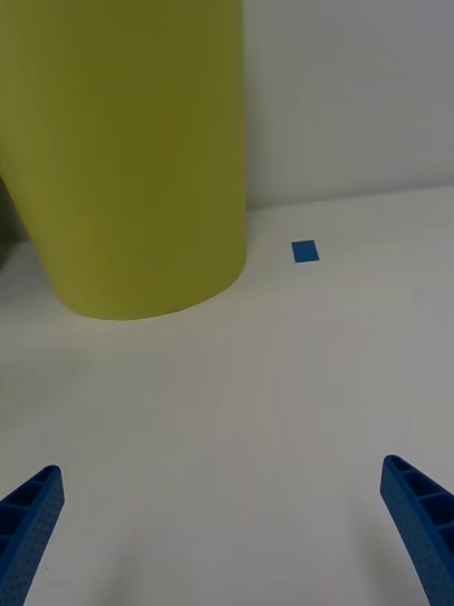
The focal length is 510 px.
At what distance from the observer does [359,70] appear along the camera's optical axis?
1.470ft

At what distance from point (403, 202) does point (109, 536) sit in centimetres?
39.6

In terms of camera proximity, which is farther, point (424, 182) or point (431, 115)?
point (424, 182)

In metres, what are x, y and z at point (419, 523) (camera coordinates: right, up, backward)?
(0.045, -0.052, -0.118)

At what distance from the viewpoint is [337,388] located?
27.4 centimetres

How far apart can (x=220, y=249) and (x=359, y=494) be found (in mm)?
201

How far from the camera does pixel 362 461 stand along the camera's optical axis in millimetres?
230

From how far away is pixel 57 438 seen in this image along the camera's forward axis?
0.266 metres

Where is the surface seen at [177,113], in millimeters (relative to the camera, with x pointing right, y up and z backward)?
(-28, 108, -295)

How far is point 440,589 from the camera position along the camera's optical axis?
104mm

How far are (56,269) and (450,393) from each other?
0.874 feet

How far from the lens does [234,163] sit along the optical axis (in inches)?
13.66

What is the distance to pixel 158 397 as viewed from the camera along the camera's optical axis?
0.937 feet

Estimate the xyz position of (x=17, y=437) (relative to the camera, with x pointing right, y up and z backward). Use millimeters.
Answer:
(-113, -73, -271)

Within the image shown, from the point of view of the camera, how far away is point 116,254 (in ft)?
1.093

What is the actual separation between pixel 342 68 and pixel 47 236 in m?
0.289

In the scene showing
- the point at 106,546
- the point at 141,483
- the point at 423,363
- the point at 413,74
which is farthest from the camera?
the point at 413,74

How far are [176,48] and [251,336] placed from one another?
6.70 inches

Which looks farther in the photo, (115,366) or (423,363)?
(115,366)

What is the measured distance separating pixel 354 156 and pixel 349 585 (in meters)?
0.400

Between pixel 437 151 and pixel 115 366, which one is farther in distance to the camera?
pixel 437 151

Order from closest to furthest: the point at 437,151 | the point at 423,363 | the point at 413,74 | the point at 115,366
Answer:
the point at 423,363 < the point at 115,366 < the point at 413,74 < the point at 437,151

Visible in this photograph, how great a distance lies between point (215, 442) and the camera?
0.823 feet
